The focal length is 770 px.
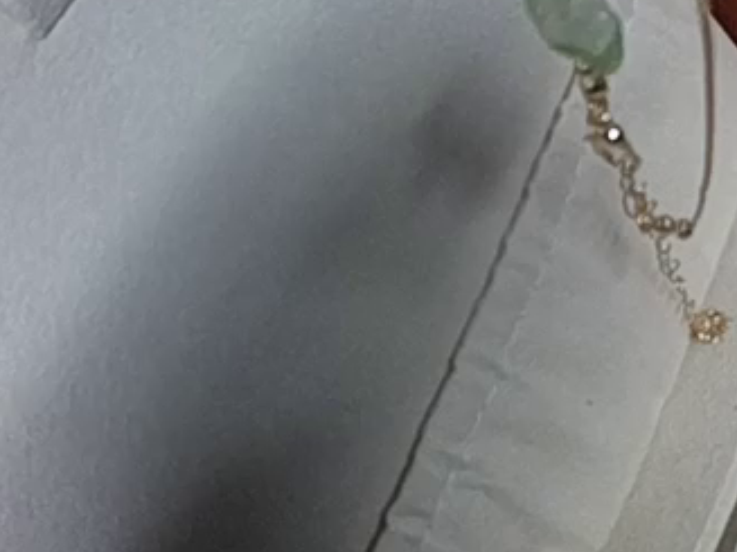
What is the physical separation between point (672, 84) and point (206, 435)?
3.49 inches

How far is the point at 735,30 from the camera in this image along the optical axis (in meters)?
0.12

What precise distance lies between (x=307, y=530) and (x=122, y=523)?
0.02 meters

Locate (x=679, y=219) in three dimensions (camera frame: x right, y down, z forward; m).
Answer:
(0.049, -0.008, 0.116)

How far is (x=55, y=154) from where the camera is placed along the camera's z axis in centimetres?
6.2

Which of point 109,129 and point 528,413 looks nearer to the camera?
point 109,129

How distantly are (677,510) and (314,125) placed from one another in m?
0.09

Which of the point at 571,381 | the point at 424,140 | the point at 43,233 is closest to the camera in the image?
the point at 43,233

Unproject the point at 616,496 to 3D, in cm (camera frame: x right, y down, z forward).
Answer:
(4.0, 3.7, 12.0)

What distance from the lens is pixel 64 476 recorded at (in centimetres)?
6.9

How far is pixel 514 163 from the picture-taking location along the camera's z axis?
0.10 m

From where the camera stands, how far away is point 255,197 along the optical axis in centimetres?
7.6

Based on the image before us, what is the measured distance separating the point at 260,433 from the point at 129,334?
19mm

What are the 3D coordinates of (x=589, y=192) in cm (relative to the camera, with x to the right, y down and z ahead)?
(3.1, -1.2, 10.7)

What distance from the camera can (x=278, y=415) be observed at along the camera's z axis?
8.3 centimetres

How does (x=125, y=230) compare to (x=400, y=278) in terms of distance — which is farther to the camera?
(x=400, y=278)

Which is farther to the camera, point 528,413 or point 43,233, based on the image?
point 528,413

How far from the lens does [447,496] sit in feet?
0.33

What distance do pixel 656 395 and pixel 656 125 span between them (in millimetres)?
45

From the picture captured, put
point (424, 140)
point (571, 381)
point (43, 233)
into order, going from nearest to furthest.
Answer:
point (43, 233) → point (424, 140) → point (571, 381)

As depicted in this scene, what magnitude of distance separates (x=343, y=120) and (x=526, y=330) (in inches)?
1.60

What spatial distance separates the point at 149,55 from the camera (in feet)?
0.21

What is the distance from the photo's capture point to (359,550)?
0.09m
